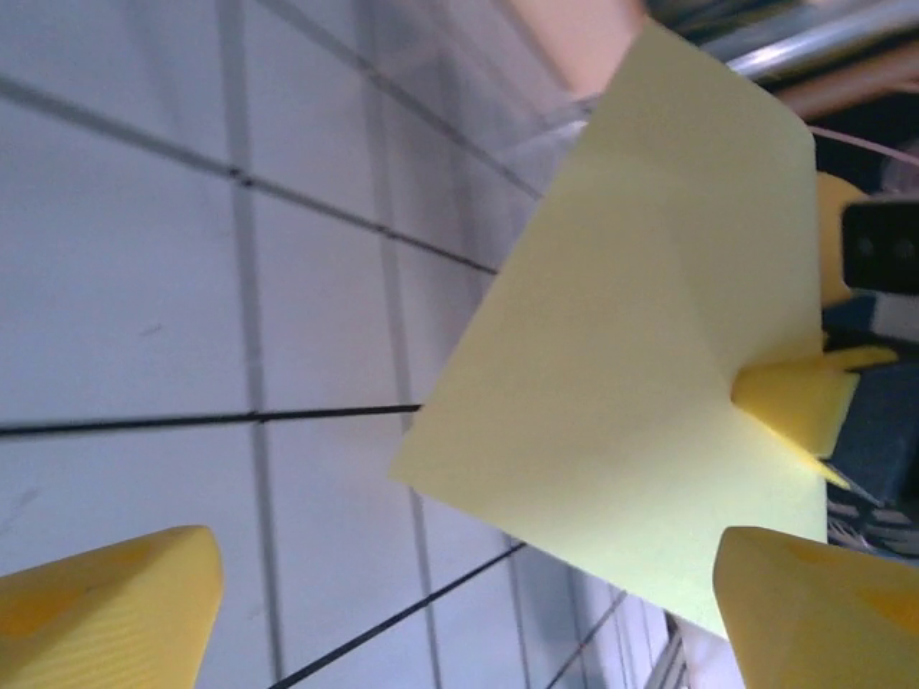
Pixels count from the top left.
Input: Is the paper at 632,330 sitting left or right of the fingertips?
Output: right
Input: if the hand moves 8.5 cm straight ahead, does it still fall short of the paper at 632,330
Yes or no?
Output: yes
